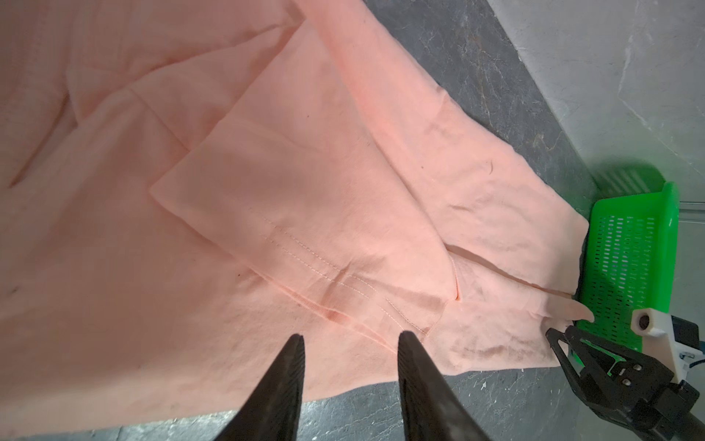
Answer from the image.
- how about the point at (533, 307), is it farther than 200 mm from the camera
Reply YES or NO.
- YES
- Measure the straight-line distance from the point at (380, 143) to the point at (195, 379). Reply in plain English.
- About 161 mm apart.
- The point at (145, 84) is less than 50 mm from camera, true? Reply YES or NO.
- NO
